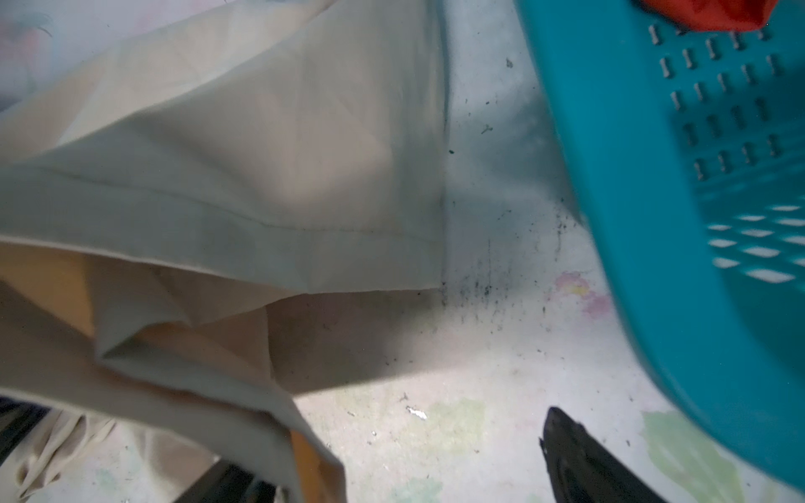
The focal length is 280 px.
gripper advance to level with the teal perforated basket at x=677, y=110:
7.9 centimetres.
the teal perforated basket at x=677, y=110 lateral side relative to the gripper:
Right.
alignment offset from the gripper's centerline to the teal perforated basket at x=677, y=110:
12.2 centimetres to the right, 8.7 centimetres up.
